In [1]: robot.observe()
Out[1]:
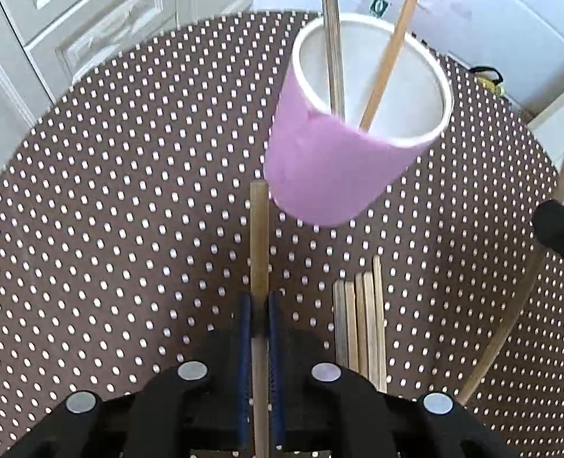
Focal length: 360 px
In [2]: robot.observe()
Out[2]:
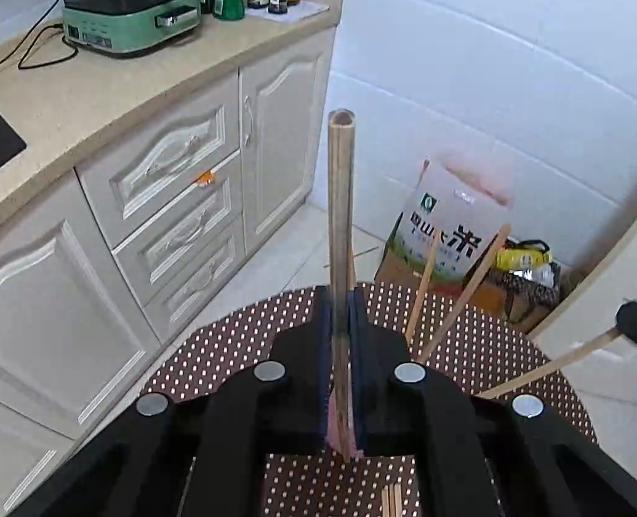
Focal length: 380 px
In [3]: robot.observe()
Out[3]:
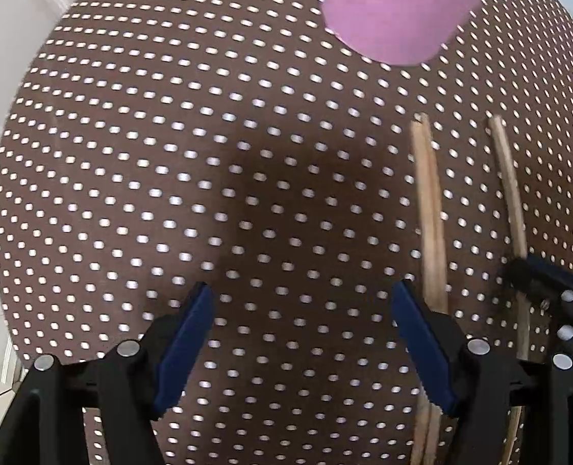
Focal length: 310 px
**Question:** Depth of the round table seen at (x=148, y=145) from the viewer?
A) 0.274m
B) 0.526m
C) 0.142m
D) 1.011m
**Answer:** C

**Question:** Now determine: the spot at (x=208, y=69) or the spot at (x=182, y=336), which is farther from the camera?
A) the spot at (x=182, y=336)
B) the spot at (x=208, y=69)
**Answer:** B

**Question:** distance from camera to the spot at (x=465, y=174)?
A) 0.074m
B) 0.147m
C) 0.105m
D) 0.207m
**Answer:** B

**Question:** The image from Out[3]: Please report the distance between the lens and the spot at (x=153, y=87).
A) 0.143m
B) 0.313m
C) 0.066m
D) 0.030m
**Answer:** A

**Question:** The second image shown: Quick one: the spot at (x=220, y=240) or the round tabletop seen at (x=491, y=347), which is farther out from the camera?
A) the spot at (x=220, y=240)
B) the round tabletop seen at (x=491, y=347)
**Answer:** A

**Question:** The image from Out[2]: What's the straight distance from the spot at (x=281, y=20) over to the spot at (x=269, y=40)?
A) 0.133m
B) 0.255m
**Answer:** A

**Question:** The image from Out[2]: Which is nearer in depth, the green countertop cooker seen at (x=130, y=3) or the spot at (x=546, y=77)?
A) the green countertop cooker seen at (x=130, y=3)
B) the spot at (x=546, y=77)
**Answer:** A

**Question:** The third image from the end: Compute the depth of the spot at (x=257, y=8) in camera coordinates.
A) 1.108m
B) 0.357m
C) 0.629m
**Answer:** A

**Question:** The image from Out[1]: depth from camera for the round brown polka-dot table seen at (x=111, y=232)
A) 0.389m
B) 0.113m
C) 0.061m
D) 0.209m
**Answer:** D

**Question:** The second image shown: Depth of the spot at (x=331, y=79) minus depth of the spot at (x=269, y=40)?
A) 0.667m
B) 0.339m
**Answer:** B

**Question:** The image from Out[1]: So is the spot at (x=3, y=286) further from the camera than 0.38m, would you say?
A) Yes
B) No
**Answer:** B

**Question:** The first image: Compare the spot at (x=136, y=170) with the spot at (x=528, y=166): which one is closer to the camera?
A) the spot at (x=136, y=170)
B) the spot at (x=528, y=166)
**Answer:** A

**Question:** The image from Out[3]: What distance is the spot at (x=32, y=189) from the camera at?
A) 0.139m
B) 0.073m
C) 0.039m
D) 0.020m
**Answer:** A

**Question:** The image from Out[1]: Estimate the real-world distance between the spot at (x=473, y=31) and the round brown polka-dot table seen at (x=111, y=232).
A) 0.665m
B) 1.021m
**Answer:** B

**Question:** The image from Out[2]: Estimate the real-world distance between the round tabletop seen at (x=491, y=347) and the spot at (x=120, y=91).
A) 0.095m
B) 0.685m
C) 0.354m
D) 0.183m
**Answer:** B

